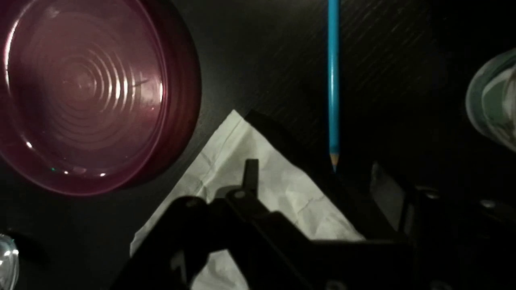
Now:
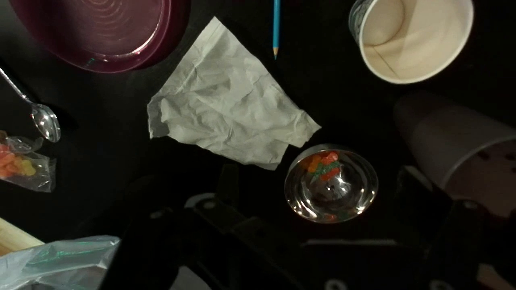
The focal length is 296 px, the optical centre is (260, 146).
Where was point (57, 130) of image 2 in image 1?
[15, 272]
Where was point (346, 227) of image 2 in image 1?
out of view
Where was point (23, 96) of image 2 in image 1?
out of view
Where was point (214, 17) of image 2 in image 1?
[233, 111]
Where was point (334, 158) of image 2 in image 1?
out of view
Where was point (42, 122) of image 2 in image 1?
[0, 261]
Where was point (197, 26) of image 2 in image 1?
[210, 125]
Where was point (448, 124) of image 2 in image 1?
out of view
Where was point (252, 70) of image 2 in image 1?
[296, 190]
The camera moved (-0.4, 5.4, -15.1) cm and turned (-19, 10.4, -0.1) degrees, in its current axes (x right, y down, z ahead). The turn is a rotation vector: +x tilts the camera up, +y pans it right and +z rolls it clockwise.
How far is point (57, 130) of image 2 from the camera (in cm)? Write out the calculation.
Match in image 1: (15, 272)
Lens distortion: small
Without the rotation = (15, 272) rotated by (19, -10.4, 0.1) degrees = (-63, 179)
Disparity in x = -63 - 57 = -120 px
Pixels from centre = -63 - 260 = -323 px
Depth = (focal length * move right - pixels from centre * move ahead) / disparity = (296 * (-0.4) - (-323) * (-15.1)) / (-120) = (-118.4 - 4877.3) / (-120) = -4995.7 / (-120) = 41.6 cm
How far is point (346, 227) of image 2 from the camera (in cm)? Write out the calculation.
Match in image 1: out of view, so can't triangulate
Estimated depth ~ 50.2 cm
